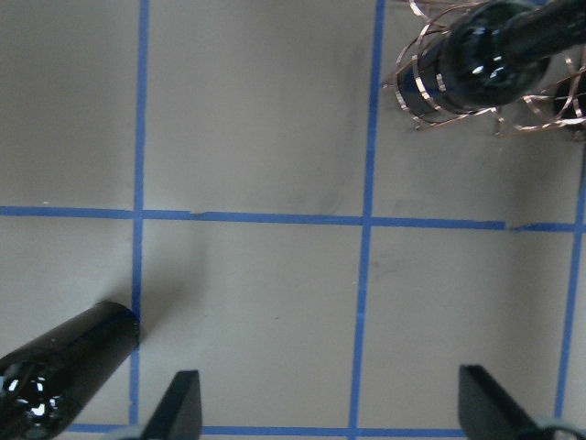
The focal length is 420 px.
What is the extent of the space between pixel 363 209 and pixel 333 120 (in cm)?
10.0

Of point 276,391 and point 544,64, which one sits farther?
point 276,391

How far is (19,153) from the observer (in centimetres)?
43.8

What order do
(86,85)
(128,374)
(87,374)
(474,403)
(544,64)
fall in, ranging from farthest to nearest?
1. (128,374)
2. (86,85)
3. (87,374)
4. (544,64)
5. (474,403)

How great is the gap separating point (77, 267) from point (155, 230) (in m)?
0.092

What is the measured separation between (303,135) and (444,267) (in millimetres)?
211

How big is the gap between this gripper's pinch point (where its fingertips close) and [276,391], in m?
0.341

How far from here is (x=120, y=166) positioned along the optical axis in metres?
0.444

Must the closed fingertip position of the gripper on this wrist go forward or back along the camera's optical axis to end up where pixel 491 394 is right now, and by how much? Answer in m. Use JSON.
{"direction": "back", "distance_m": 0.037}

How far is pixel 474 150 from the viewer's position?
45.6cm

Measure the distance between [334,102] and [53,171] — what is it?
0.996 feet

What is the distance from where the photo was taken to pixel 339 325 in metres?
0.467

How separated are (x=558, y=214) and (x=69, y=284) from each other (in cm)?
53.8

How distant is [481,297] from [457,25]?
299 mm

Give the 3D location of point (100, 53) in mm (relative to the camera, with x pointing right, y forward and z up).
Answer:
(-203, 433, 168)

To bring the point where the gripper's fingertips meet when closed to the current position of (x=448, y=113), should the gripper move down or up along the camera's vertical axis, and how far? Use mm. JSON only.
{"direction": "up", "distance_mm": 147}

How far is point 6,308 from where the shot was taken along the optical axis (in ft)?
1.484

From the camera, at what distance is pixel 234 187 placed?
1.477ft

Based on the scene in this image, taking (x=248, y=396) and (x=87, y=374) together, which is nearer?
(x=87, y=374)

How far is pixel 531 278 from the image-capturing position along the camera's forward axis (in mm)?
471

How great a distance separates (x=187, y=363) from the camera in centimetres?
46.5

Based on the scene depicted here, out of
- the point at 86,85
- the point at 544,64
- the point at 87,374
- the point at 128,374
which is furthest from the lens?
the point at 128,374

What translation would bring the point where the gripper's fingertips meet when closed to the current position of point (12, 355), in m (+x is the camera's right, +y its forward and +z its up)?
(-0.223, 0.153, -0.042)

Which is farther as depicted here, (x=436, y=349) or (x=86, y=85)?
(x=436, y=349)

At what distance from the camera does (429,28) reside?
1.448 ft

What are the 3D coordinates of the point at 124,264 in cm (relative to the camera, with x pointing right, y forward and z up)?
(-18.6, 45.3, -5.0)

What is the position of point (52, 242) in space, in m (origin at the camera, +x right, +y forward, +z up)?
(-0.261, 0.448, -0.027)
